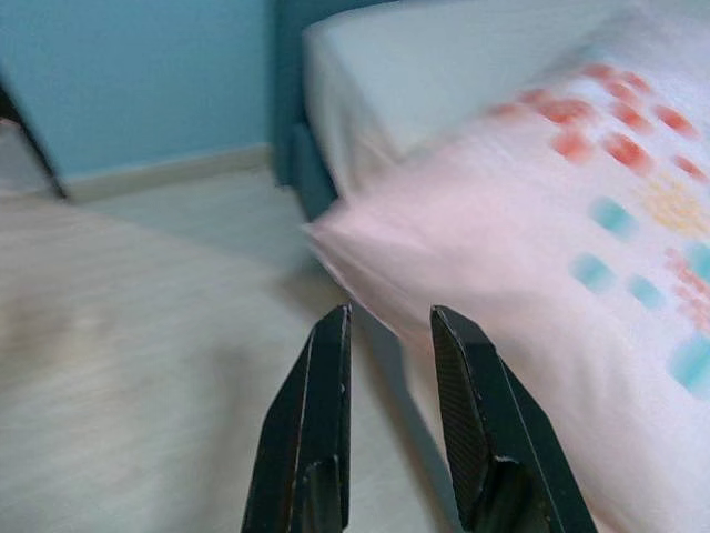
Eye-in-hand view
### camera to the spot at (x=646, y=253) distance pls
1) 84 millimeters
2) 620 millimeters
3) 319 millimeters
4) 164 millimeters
3

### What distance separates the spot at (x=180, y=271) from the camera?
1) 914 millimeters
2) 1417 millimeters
1

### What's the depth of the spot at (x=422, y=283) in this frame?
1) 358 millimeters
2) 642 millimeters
1

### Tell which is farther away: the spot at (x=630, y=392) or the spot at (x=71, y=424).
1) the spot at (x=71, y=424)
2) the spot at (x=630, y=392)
1

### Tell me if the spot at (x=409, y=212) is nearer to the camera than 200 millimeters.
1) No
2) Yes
1

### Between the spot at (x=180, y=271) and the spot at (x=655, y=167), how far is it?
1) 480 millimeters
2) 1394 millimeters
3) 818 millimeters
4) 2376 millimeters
3

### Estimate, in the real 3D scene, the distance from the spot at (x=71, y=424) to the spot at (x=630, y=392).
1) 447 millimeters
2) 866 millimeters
2

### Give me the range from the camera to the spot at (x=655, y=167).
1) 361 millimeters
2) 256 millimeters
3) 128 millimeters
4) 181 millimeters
1

